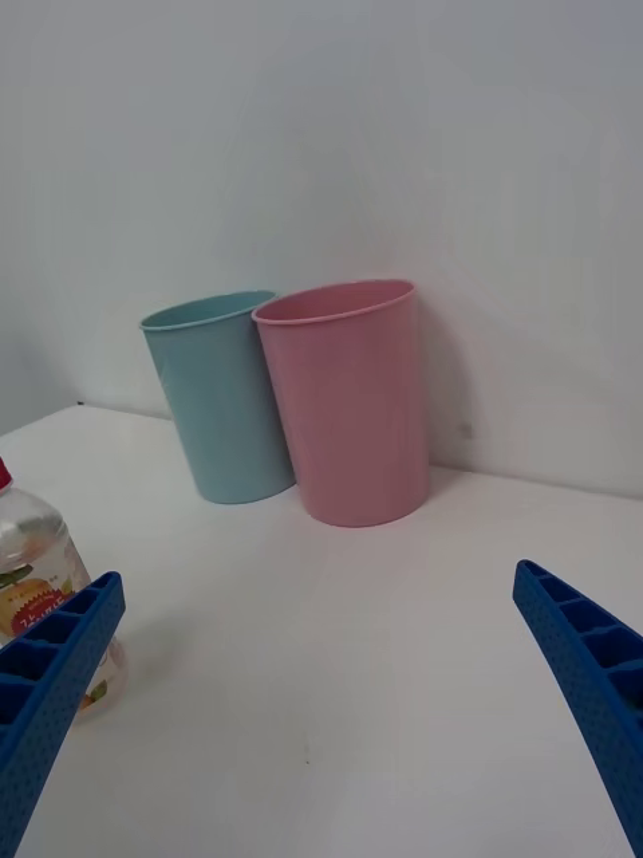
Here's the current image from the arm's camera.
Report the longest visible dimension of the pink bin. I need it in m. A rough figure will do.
Approximately 0.27 meters
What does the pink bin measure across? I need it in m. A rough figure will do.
Approximately 0.15 meters
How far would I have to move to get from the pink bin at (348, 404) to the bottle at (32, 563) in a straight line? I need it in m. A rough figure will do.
Approximately 0.28 meters
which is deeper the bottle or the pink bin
The pink bin
